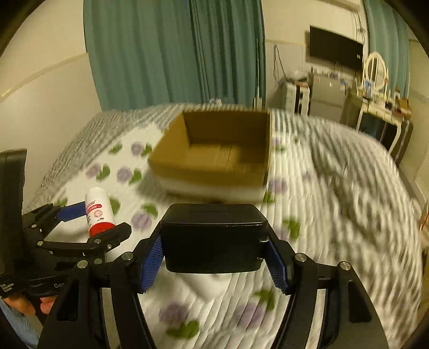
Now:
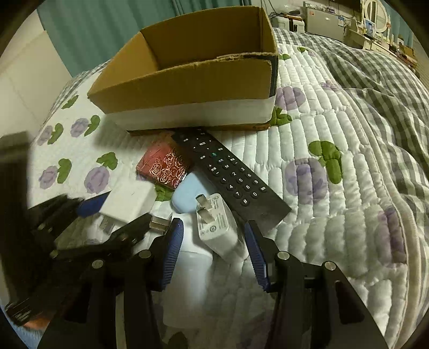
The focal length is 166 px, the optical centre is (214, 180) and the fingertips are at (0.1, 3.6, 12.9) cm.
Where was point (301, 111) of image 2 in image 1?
[283, 196]
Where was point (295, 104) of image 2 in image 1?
[281, 190]
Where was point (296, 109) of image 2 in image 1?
[280, 195]
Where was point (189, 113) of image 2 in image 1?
[215, 192]
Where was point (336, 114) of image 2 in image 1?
[305, 199]
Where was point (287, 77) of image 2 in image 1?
[279, 169]
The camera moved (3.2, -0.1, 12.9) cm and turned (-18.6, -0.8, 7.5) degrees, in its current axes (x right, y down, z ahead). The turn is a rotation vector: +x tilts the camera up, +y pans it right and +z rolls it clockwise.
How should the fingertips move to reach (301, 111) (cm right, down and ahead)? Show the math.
Same point in image 1: (283, 196)
Lens distortion: too large to triangulate
Depth by eye ≈ 17.0 cm
Right of the camera ≈ 10.7 cm
Down from the camera ≈ -8.5 cm
From the fingertips = (right, down, depth) - fingertips = (10.7, -8.5, 17.0) - (0.1, 3.6, 12.9) = (10.6, -12.1, 4.1) cm
Between the fingers? no
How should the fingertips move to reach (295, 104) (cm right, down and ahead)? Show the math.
Same point in image 1: (281, 190)
Lens distortion: too large to triangulate
Depth by eye ≈ 17.7 cm
Right of the camera ≈ 10.4 cm
Down from the camera ≈ -9.7 cm
From the fingertips = (right, down, depth) - fingertips = (10.4, -9.7, 17.7) - (0.1, 3.6, 12.9) = (10.3, -13.3, 4.8) cm
Between the fingers? no
